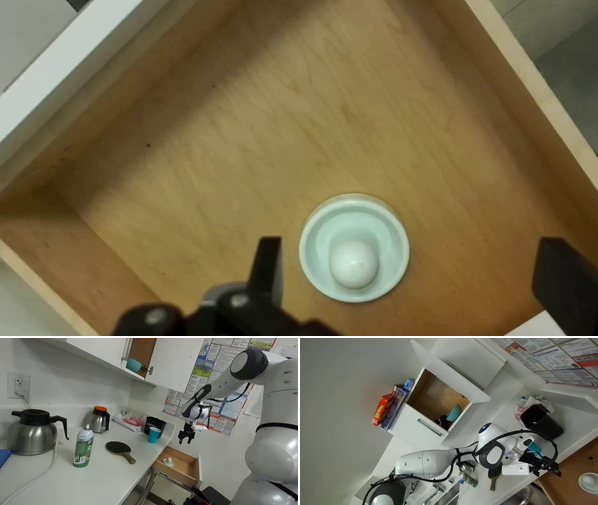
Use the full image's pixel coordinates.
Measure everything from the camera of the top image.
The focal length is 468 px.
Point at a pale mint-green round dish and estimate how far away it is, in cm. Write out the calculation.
Pixel: (354, 219)
Edges: (299, 248), (410, 248)
Size in pixels = 410 − 299 = 111 px
Real size ≈ 10.0 cm
Distance = focal length × real size ÷ size in pixels = 468 × 10.0 ÷ 111 = 42.2 cm
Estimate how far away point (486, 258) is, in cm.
44.3
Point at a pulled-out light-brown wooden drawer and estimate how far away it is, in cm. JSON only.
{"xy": [296, 130], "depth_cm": 41.5}
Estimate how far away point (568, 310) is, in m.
0.139
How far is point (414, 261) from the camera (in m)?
0.447
